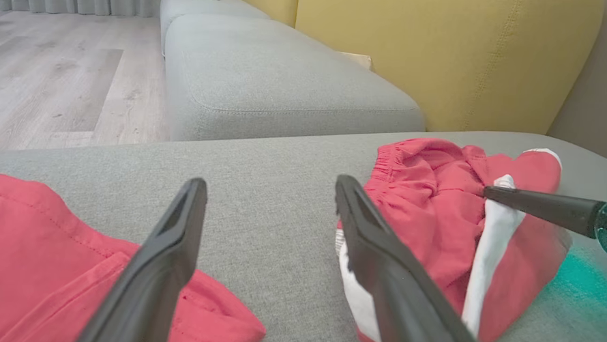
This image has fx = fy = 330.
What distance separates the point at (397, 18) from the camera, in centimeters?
Looks like 94 cm.
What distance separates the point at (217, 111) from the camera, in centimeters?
Looks like 62 cm.
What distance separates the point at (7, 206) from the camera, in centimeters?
Looks like 18 cm.
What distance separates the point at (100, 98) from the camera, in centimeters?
Looks like 134 cm.
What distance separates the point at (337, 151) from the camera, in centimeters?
Looks like 43 cm.
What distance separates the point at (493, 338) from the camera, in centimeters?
Looks like 23 cm.
